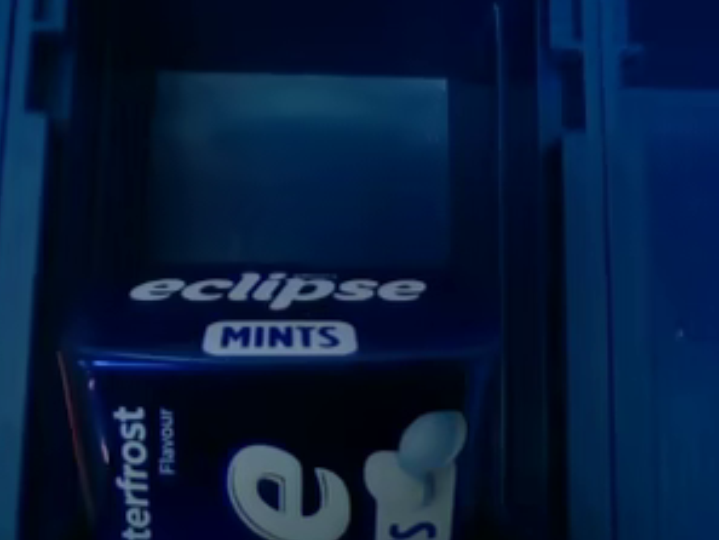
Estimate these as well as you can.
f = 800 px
Q1. How far into the scene is the spot at (577,3), counting from the camera in metres? Number only.
A1. 0.138

Q2. How far into the scene is the spot at (156,90), counting from the camera in metres? Number only.
A2. 0.200

Q3. How far into the scene is the spot at (262,531), counting from the camera in metres? Number only.
A3. 0.068

Q4. How far into the scene is the spot at (570,209), counting from the camera in metres? Number only.
A4. 0.132

Q5. How far into the scene is the spot at (13,64), counting from the camera in metres? Number only.
A5. 0.126

Q6. How far into the scene is the spot at (170,369), counting from the camera in metres? Number only.
A6. 0.064

